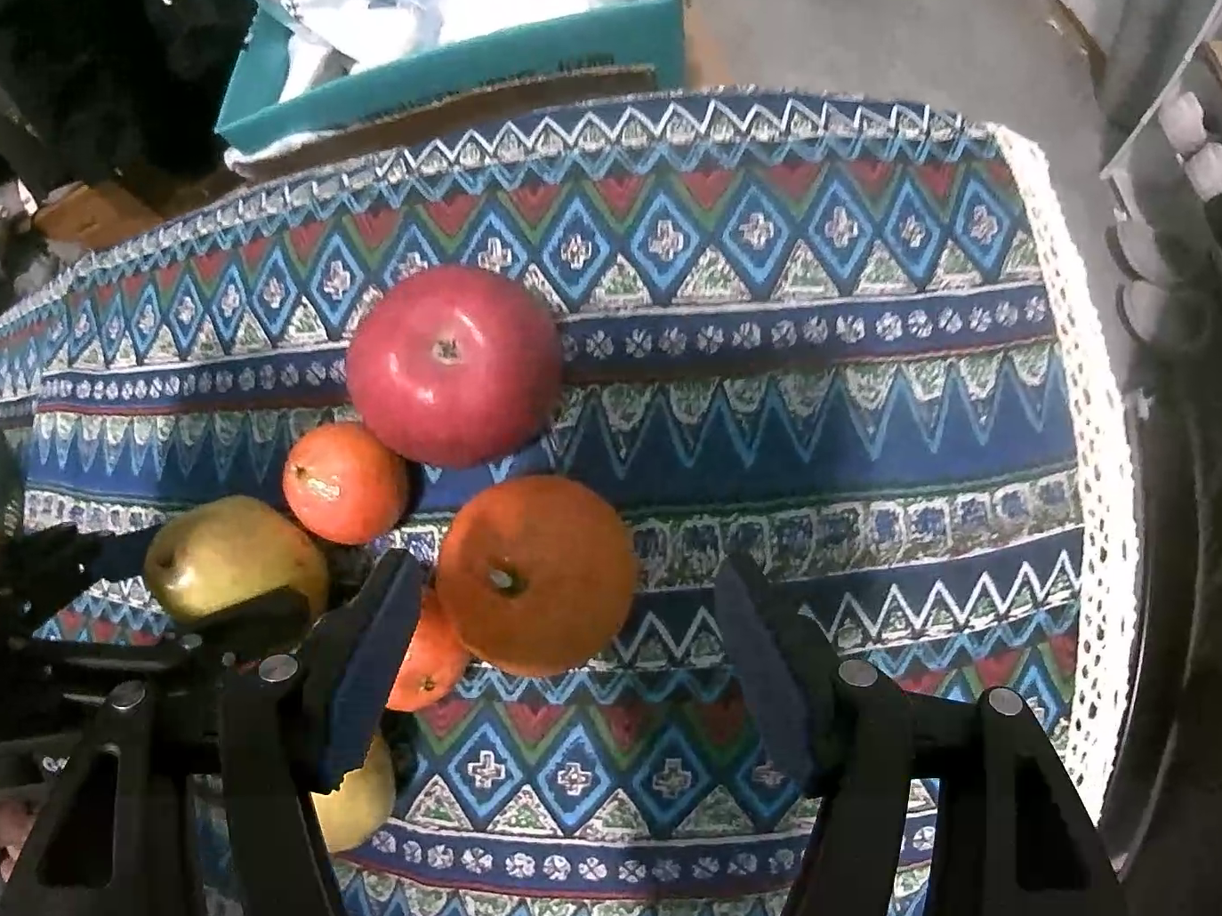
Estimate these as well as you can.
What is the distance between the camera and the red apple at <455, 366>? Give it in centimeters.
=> 15.9 cm or so.
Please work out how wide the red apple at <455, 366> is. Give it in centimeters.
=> 7.2 cm, roughly.
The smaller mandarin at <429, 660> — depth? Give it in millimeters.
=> The depth is 163 mm.
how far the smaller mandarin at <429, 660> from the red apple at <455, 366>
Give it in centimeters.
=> 9.4 cm or so.
